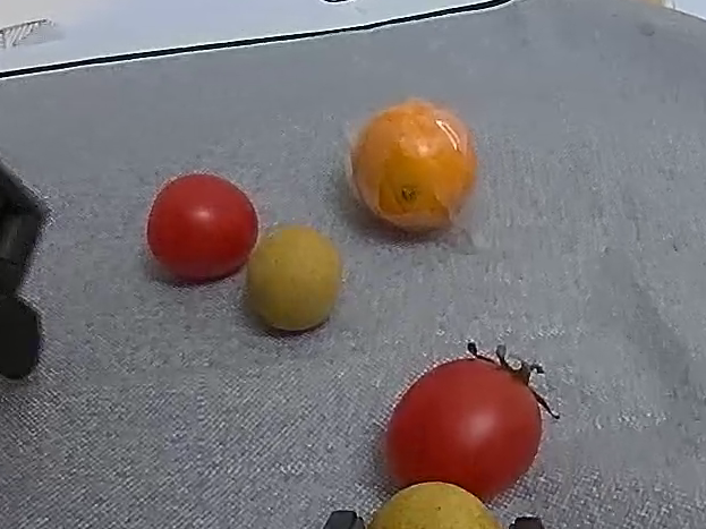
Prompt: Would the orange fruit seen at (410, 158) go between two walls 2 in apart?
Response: Yes

